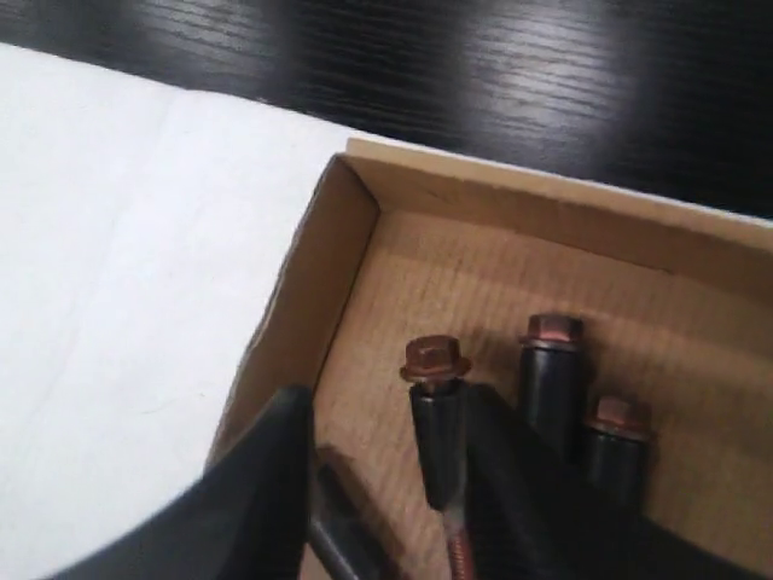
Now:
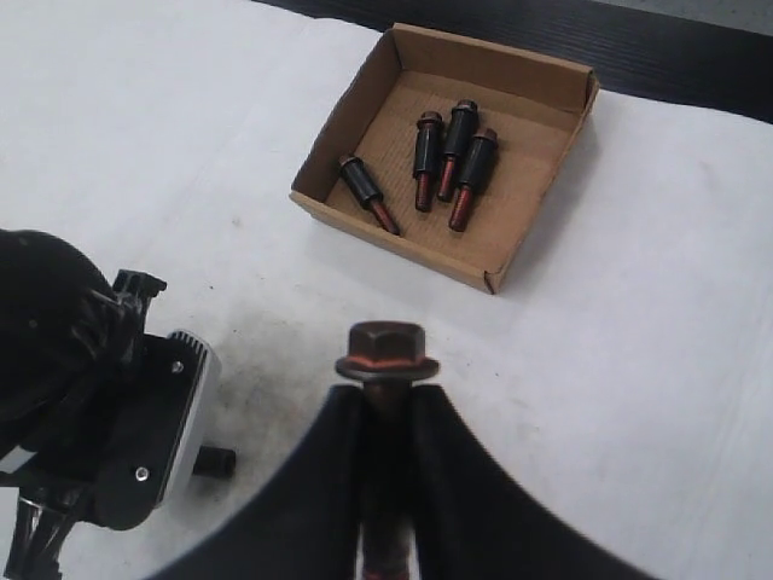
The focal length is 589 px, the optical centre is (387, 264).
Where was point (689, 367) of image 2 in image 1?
out of view
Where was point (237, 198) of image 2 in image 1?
[94, 523]
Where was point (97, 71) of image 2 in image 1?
out of view
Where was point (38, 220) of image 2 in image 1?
out of view
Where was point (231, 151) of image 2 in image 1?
[71, 409]
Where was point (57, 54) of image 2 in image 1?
out of view
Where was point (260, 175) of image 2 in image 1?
[130, 469]
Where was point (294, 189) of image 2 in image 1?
out of view
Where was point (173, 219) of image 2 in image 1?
out of view
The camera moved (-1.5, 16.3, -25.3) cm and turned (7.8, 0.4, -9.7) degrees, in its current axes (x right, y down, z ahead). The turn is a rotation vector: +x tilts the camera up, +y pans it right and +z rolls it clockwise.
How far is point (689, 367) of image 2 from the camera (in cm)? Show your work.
Same point in image 1: out of view, so can't triangulate
Depth ≈ 33.5 cm
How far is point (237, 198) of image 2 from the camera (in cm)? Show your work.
Same point in image 1: (94, 523)
Lens distortion: small
Without the rotation = (94, 523) rotated by (-7.8, -0.4, 9.7) degrees = (19, 567)
Parallax in y = 567 - 198 = 369 px
Pixels from centre = 567 - 264 = 303 px
Depth = (focal length · move down - pixels from centre · move ahead) / parallax = (589 · 16.3 - 303 · (-25.3)) / 369 = (9600.7 - (-7665.9)) / 369 = 17266.6 / 369 = 46.8 cm
